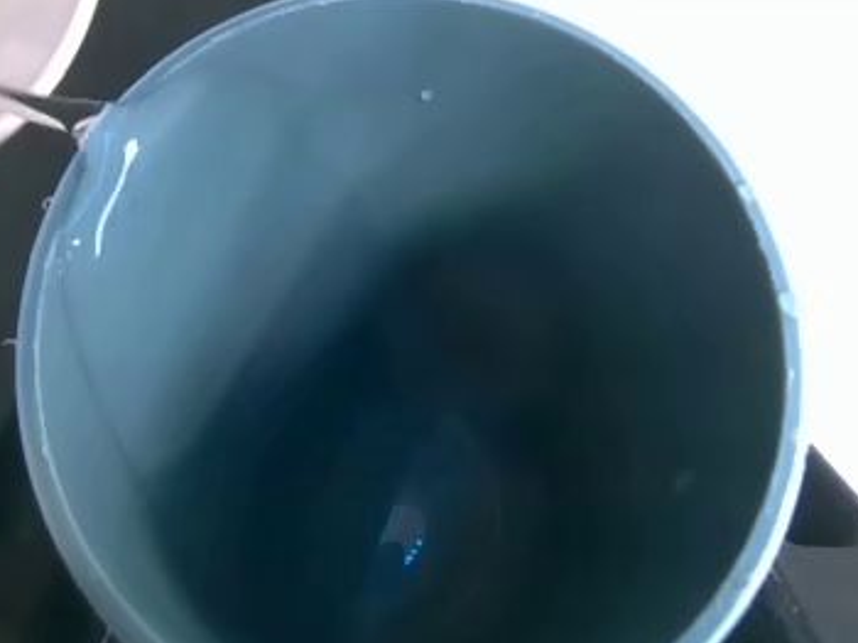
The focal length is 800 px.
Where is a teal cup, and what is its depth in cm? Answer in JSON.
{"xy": [410, 369], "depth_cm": 13.3}
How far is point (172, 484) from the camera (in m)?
0.11
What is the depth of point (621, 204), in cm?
9.1
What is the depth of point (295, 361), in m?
0.13
